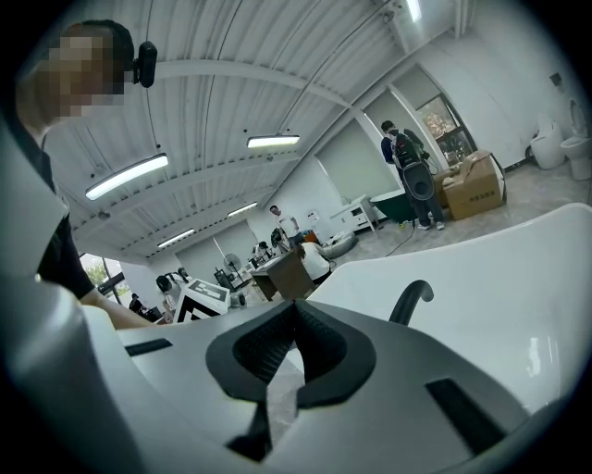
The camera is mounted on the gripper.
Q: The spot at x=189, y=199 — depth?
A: 2.7 m
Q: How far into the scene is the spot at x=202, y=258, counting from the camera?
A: 3.9 m
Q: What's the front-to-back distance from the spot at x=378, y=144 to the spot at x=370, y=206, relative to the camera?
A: 0.6 m
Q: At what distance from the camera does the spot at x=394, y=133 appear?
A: 1.3 m
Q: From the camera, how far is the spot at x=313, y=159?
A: 3.7 m
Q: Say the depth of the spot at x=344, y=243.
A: 2.8 m
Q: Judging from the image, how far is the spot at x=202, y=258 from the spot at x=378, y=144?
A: 5.7 m
